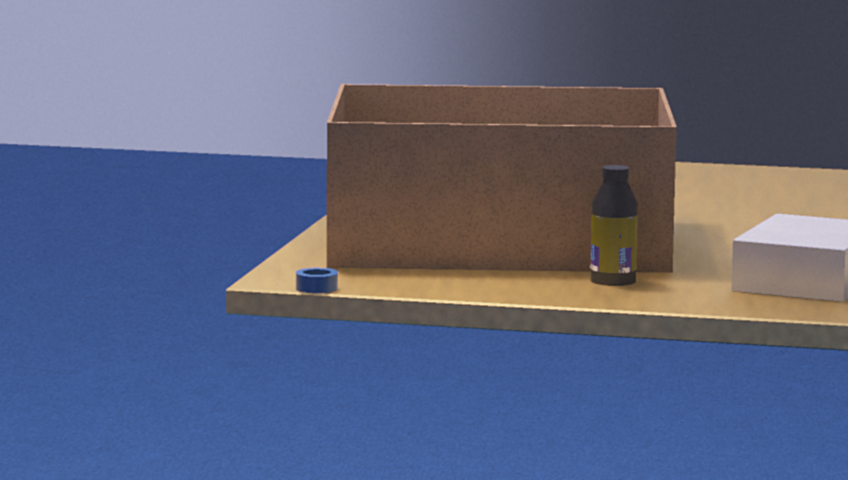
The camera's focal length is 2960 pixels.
Pixel 476,174 is how far from the camera? [feet] No need to be exact. Leave out the unit.
Answer:
11
Tell me the distance from the camera to the bottle at pixel 614,229. [feet] No need to be exact. Leave out the unit.
Answer:
11
At what distance from the camera does pixel 701,312 appear? [feet] No need to be exact. Leave out the unit.
Answer:
11
Which has the lower depth value, pixel 534,338 or the box at pixel 793,258?
Answer:
box at pixel 793,258
